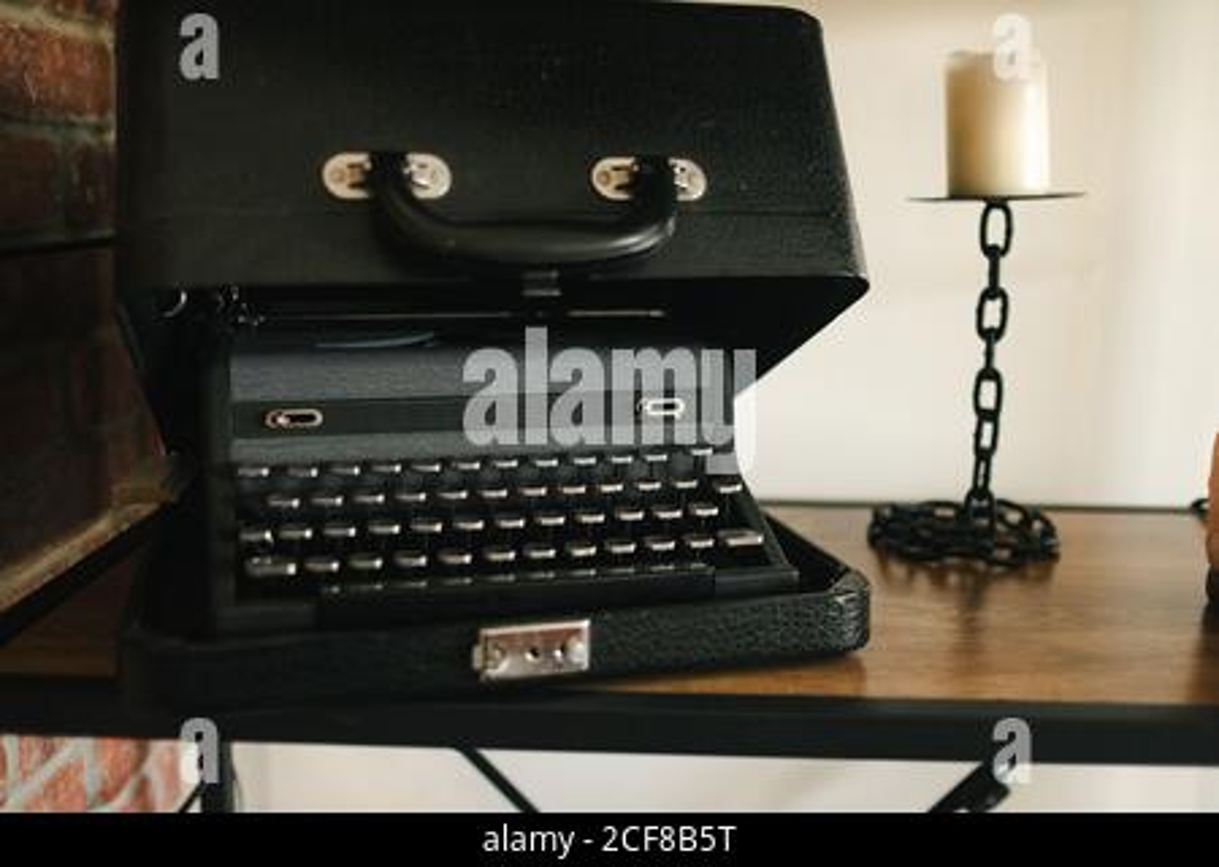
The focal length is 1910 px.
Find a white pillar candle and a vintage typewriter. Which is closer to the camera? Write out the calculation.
White pillar candle: at (995, 128), depth: about 101.0 cm
Vintage typewriter: at (461, 505), depth: about 90.6 cm
Compare the depths: 90.6 < 101.0
Closer to the camera: vintage typewriter
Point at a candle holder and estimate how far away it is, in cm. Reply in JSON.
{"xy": [979, 505], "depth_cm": 111.1}
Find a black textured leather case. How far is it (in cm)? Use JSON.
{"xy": [448, 646], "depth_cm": 82.6}
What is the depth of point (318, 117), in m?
0.872
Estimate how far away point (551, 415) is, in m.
0.946
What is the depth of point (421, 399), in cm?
92.9
